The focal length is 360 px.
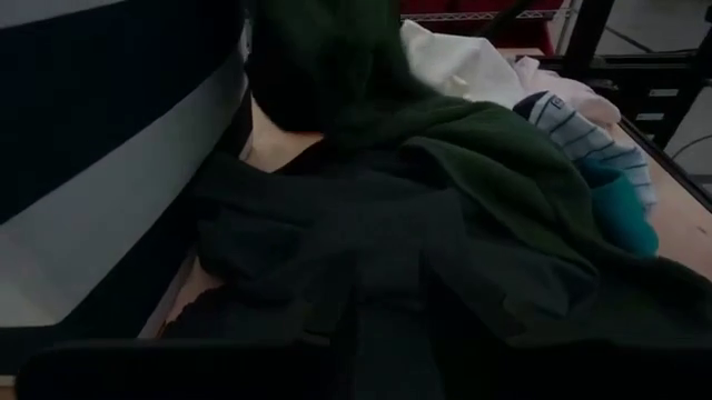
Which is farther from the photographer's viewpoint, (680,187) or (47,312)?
(680,187)

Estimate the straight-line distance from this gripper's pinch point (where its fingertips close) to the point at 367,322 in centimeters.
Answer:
9.2

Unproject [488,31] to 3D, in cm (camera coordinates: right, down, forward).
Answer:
(22.3, -29.6, 61.4)

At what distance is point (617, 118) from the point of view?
1.659 feet

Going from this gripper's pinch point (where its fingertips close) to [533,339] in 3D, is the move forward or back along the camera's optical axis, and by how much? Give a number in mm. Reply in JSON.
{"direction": "back", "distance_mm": 53}

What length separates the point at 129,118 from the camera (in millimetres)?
199

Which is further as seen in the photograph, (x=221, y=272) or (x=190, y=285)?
(x=190, y=285)

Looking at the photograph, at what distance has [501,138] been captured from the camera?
28.1 centimetres

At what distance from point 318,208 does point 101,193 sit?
11.8 cm

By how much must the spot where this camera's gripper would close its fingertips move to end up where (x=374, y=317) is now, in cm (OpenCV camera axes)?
(-0.2, 4.1, 8.2)

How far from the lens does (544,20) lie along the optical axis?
1928mm

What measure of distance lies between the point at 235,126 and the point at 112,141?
0.628ft

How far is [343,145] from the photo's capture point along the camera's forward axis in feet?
1.06

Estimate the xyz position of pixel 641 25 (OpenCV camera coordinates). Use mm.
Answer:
(2677, -1699, 3377)

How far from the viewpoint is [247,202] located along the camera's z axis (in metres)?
0.24

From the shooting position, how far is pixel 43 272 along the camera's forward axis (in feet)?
0.55

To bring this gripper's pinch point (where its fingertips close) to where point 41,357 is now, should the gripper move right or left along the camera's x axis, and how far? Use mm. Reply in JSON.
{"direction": "left", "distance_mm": 41}

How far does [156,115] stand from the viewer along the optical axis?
0.729ft

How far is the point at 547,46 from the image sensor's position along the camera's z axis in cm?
192.5

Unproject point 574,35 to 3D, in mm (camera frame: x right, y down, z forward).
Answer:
(375, -294, 620)

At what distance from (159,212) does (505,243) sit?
9.82 inches

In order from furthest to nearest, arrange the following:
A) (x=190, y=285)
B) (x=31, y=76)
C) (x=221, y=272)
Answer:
(x=190, y=285) → (x=221, y=272) → (x=31, y=76)

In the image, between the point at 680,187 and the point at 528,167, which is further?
the point at 680,187

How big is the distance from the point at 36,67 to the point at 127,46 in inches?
2.02

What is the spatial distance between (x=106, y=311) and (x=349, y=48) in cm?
24.4

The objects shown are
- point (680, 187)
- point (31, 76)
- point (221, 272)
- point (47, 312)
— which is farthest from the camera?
point (680, 187)

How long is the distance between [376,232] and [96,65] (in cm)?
16.4
